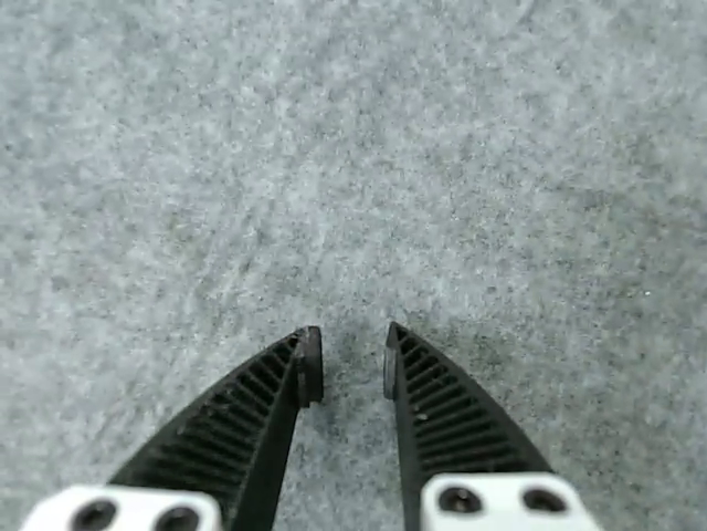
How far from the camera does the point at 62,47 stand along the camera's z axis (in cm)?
15.6

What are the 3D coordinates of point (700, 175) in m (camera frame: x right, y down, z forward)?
(0.102, -0.024, 0.143)

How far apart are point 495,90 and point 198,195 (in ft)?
0.304

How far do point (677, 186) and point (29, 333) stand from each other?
0.192m

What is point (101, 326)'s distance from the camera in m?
0.148

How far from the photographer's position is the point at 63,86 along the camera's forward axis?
156 millimetres

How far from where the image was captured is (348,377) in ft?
0.471

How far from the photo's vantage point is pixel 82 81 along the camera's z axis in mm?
156

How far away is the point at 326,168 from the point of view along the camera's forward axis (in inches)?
5.83

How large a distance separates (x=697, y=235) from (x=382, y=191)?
3.51 inches

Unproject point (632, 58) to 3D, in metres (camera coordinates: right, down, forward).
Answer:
(0.085, -0.058, 0.146)

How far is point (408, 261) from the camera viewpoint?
0.145 m

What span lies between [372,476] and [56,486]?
0.297 ft

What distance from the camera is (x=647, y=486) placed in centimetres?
13.8

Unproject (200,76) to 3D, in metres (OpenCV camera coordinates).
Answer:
(-0.043, -0.055, 0.153)

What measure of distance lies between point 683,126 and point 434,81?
72mm

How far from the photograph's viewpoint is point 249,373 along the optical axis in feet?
0.336

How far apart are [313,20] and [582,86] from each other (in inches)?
3.21
